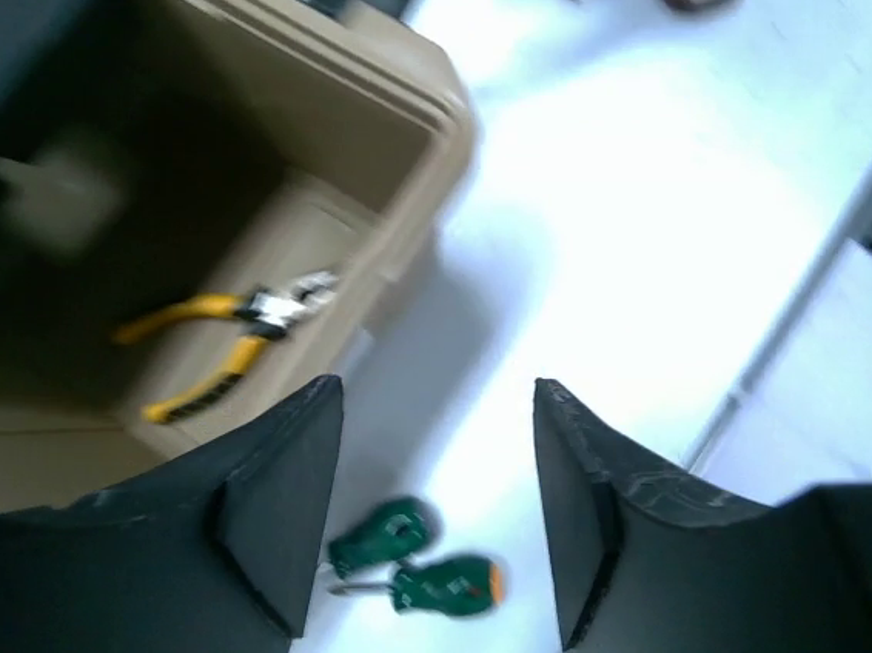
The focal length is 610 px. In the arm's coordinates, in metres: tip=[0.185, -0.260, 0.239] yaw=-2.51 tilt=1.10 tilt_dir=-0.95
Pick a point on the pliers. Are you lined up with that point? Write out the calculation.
Pliers: pixel (271, 310)
Going straight down, the gripper lands at: (442, 429)
Error right in the picture: about -0.104 m
Error up in the picture: about 0.071 m
Picture right, in the arm's axes = (cos(yaw), sin(yaw)) = (cos(-2.51), sin(-2.51)) = (-0.807, -0.590)
Picture up, in the arm's axes = (-sin(yaw), cos(yaw)) = (0.590, -0.807)
Move = error right * picture right + error up * picture up = -0.104 * (-0.807, -0.590) + 0.071 * (0.590, -0.807) = (0.126, 0.004) m
New position = tip + move = (0.185, -0.260) + (0.126, 0.004) = (0.311, -0.256) m
Length of the move = sqrt(0.126^2 + 0.004^2) = 0.126 m
Lined up (within 0.02 m)? 0.126 >= 0.02, so no
